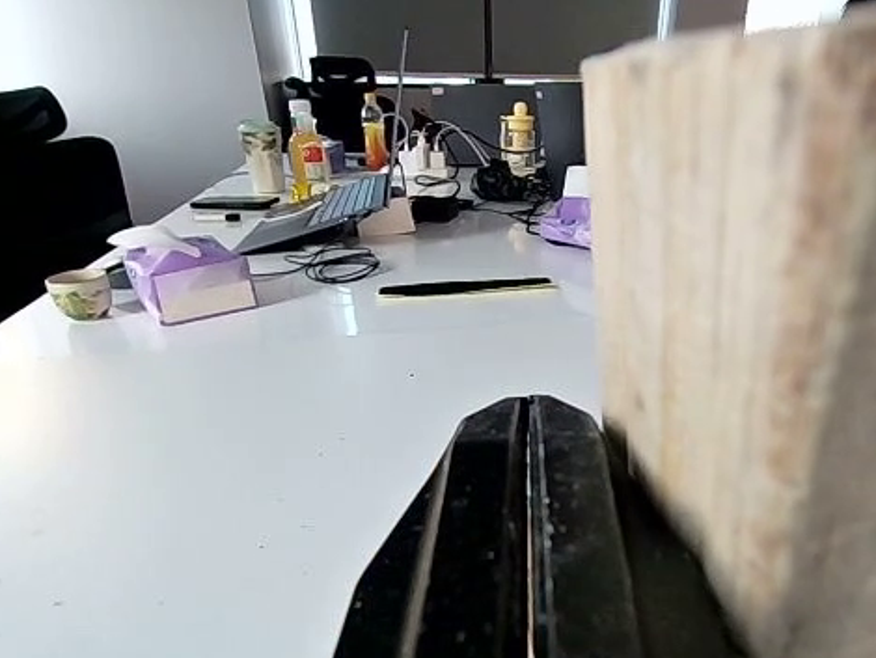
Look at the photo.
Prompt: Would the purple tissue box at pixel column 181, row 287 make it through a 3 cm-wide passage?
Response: no

